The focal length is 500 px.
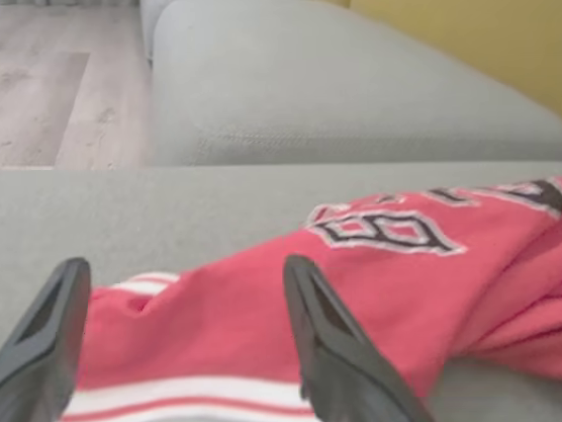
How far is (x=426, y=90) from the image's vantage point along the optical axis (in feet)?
2.377

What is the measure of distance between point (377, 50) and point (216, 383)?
815 mm

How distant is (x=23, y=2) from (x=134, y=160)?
269.8 centimetres

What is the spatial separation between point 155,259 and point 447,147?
473 millimetres

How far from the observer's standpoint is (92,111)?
1510mm

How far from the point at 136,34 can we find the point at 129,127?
1.343 metres

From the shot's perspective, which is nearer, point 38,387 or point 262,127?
point 38,387

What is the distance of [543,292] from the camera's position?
0.775 ft

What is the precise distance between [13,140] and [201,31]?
2.213 ft

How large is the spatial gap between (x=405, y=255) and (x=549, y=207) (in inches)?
3.60

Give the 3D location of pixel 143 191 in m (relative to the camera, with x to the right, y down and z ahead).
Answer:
(-0.099, -0.014, 0.347)

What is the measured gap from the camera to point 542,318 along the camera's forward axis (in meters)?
0.224

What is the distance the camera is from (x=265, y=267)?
0.207 m

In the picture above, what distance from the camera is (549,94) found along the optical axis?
86.6 centimetres

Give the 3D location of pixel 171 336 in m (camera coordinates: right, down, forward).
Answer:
(-0.043, 0.049, 0.187)

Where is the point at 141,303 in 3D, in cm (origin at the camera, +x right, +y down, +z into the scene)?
(-5.5, 3.6, 18.8)

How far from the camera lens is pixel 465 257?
0.240 metres

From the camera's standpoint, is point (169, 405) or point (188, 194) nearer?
point (169, 405)

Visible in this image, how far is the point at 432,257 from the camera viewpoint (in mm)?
237

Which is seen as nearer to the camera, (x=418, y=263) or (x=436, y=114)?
(x=418, y=263)

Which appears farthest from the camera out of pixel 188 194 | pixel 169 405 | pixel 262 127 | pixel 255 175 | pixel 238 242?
pixel 262 127

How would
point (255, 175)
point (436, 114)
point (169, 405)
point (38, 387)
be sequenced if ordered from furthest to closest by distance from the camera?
point (436, 114), point (255, 175), point (169, 405), point (38, 387)

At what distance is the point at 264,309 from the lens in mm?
196
